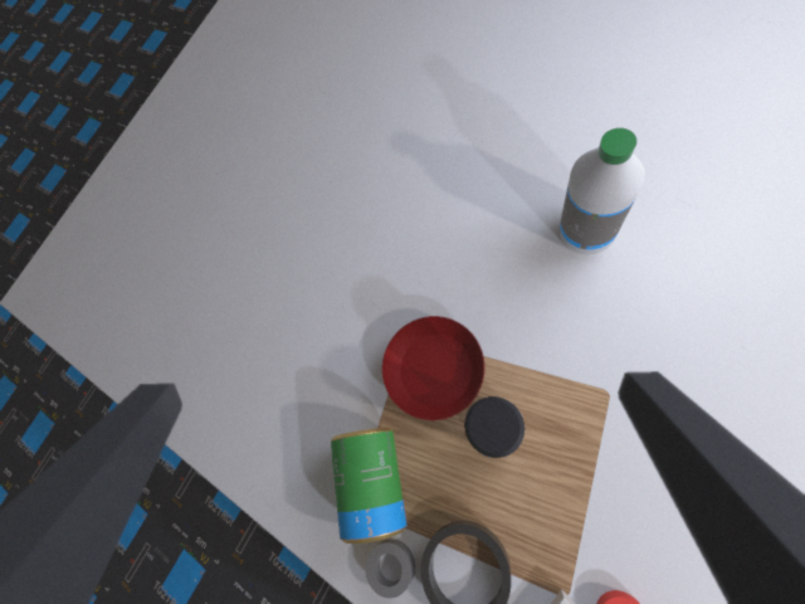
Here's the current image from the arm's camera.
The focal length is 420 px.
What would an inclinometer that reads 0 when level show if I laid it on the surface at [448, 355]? about 0 degrees
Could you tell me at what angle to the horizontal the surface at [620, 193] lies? about 58 degrees
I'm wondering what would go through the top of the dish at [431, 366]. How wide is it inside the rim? about 12.4 cm
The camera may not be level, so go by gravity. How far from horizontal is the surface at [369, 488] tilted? about 21 degrees
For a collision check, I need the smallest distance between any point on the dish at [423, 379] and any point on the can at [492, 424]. about 1.3 cm
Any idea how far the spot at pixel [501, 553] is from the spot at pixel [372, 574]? about 14.5 cm
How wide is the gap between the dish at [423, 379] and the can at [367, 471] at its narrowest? about 2.5 cm
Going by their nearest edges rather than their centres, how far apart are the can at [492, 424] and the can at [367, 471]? about 9.4 cm
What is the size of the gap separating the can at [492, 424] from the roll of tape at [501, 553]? about 8.0 cm
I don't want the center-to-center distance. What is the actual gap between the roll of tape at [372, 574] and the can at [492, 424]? about 14.5 cm
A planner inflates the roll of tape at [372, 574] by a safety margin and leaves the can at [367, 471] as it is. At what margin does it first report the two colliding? about 1.2 cm
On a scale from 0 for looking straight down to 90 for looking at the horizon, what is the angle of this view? about 23 degrees
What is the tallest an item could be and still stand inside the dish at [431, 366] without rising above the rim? about 2.6 cm
